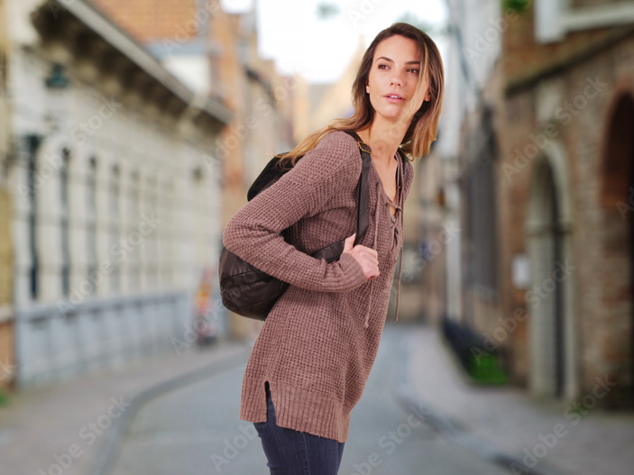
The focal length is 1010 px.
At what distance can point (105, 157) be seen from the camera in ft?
66.2

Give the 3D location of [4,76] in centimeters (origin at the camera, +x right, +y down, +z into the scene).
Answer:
(-466, -241, 1496)

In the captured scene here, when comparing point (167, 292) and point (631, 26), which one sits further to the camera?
point (167, 292)

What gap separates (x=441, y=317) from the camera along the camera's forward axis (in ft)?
118

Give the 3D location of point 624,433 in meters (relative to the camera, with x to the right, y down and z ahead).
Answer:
(3.07, 1.95, 10.06)

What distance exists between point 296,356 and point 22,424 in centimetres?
994

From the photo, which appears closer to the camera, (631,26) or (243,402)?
(243,402)

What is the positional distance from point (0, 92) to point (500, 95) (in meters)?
7.51

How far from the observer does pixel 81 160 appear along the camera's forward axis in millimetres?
18597

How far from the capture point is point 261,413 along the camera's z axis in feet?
7.14

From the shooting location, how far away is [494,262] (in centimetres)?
1860

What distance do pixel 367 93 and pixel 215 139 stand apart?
2922 cm

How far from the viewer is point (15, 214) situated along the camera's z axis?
50.5 ft

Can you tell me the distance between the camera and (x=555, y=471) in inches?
308

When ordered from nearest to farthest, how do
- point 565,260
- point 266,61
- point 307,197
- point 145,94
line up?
point 307,197, point 565,260, point 145,94, point 266,61

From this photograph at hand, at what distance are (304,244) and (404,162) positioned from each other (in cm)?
39

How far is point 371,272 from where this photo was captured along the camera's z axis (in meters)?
2.14

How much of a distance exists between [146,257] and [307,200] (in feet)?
71.5

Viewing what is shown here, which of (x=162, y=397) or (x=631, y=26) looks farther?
(x=162, y=397)

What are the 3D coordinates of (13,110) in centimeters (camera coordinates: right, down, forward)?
(-463, -194, 1528)

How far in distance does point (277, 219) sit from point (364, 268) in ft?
0.70

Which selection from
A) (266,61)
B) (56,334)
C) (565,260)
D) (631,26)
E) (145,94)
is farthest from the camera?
(266,61)

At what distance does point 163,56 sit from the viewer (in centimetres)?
2986
